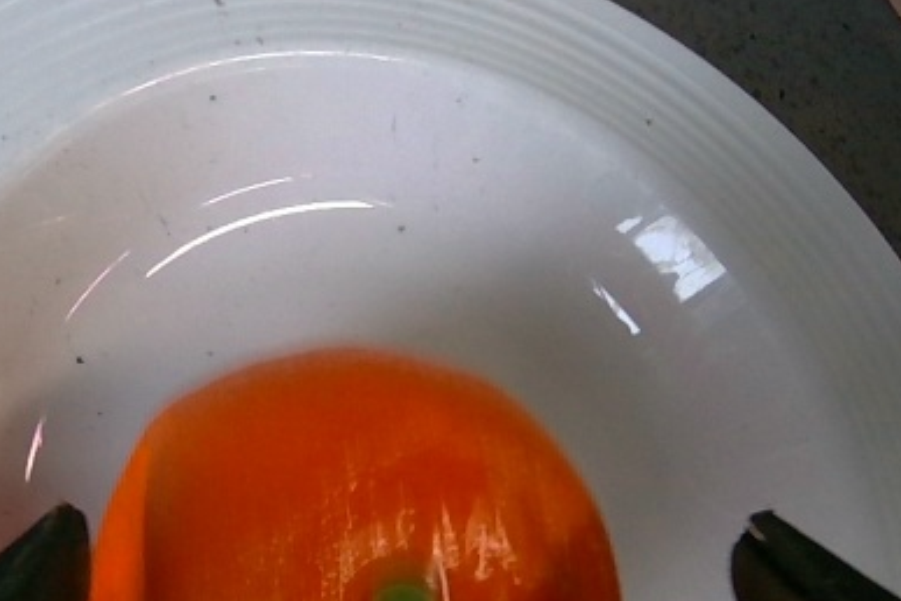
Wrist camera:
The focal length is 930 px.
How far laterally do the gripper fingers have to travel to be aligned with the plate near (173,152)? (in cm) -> 3.5 cm to the left.
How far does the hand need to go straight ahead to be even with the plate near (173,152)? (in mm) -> About 84 mm.
